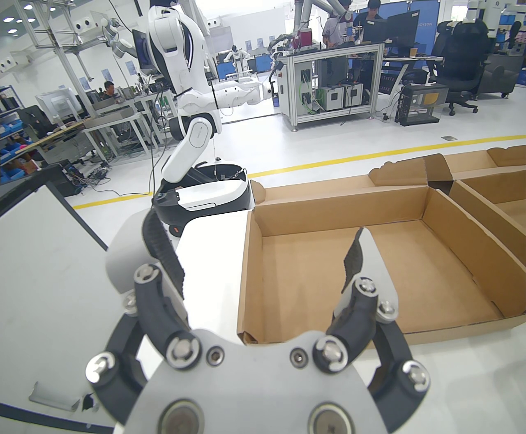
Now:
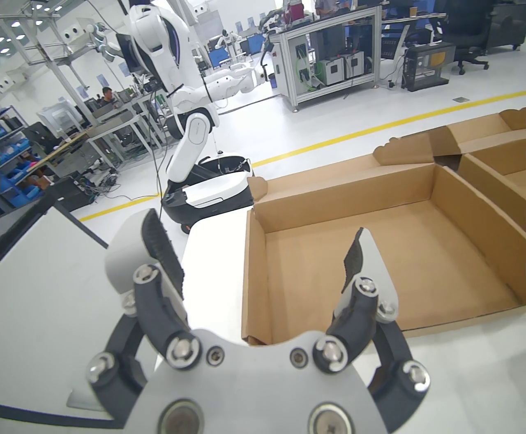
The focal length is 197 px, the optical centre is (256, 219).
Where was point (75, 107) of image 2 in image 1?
[76, 96]
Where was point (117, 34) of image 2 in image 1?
[133, 31]
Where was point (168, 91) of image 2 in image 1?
[176, 92]
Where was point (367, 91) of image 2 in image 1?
[363, 120]
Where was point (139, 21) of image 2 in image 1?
[157, 21]
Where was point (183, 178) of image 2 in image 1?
[178, 179]
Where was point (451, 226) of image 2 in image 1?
[441, 245]
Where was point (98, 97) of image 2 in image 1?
[100, 90]
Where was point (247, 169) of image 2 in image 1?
[243, 178]
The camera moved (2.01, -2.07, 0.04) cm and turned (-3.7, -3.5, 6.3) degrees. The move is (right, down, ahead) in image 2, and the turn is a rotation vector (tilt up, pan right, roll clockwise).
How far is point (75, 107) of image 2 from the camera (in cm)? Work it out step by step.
Match in image 1: (76, 96)
Lens distortion: too large to triangulate
Depth: about 303.7 cm
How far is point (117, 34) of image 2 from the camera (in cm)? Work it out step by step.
Match in image 1: (133, 31)
Lens distortion: too large to triangulate
Depth: about 83.1 cm
